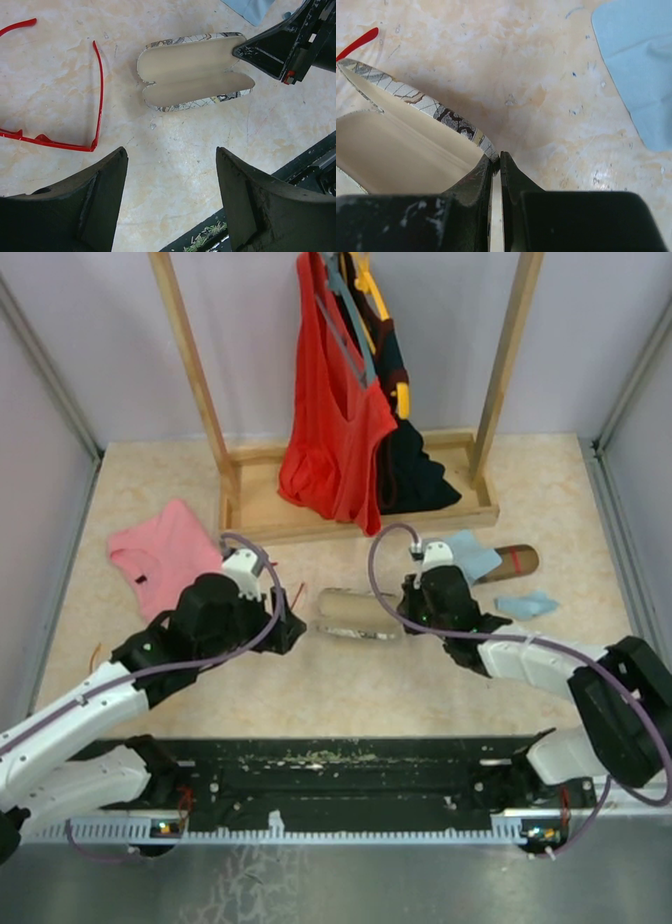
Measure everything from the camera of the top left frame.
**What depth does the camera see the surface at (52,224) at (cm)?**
5.9 centimeters.

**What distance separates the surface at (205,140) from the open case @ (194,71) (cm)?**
10.9 centimeters.

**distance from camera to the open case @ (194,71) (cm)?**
30.6 centimeters.

